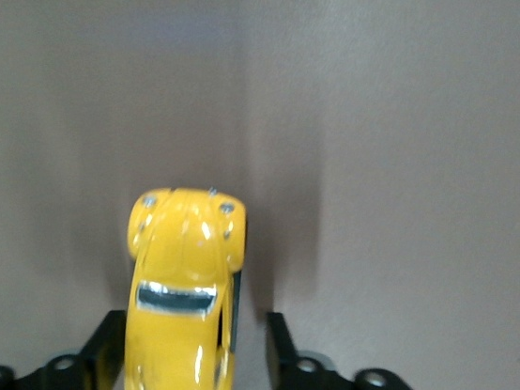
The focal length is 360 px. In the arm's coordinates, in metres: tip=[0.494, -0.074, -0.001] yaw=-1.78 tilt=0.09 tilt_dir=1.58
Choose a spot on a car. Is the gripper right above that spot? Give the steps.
Car: pixel (187, 288)
Spot straight below the gripper: (198, 329)
Gap right in the image ≈ 0.001 m
Gap up in the image ≈ 0.032 m
Image right, in the arm's axes = (cos(yaw), sin(yaw)) = (cos(-1.78), sin(-1.78)) = (-0.208, -0.978)
Image up, in the arm's axes = (-sin(yaw), cos(yaw)) = (0.978, -0.208)
Move = gap right · image right + gap up · image up = 0.001 · (-0.208, -0.978) + 0.032 · (0.978, -0.208) = (0.031, -0.008) m
Target = tip + move = (0.494, -0.074) + (0.031, -0.008) = (0.525, -0.082) m
Distance to move = √(0.031² + (-0.008)²) = 0.032 m
Lined up (within 0.02 m)? 0.032 ≥ 0.02, so no
